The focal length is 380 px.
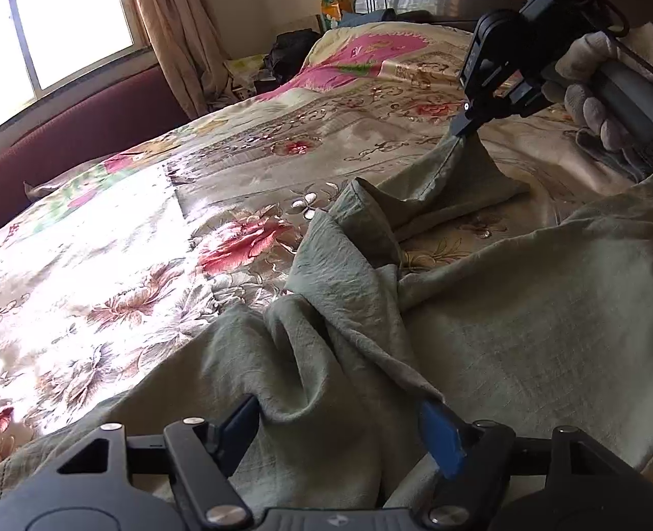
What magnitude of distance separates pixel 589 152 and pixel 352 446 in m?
0.464

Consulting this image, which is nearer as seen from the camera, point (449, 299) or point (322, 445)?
point (322, 445)

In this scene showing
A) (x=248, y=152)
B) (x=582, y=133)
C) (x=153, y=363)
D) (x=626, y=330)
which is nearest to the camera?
(x=626, y=330)

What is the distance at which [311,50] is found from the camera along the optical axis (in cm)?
134.4

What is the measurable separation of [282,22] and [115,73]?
1002 mm

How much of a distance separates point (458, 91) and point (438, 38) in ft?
0.821

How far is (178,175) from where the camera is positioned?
1.931 ft

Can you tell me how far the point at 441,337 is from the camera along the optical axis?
19.3 cm

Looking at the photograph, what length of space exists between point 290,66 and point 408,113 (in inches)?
38.72

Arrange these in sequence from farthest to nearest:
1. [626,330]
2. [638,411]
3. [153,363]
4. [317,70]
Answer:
[317,70]
[153,363]
[626,330]
[638,411]

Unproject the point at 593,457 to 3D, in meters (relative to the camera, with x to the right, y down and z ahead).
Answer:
(0.066, 0.044, 0.067)

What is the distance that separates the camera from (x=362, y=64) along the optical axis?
86.2 centimetres

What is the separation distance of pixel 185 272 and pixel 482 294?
25.2 centimetres

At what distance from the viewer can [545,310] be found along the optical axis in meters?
0.195

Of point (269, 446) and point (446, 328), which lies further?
point (446, 328)

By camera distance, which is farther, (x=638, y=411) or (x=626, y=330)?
(x=626, y=330)

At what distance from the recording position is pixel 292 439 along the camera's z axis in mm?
142

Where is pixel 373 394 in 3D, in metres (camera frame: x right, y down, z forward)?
(0.020, 0.054, 0.153)

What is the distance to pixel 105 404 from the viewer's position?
0.167 meters

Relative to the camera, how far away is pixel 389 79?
0.799 meters

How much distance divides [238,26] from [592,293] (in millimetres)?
2349

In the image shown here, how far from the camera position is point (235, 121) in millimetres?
838

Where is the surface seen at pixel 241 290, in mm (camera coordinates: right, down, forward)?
(-65, 18, 287)
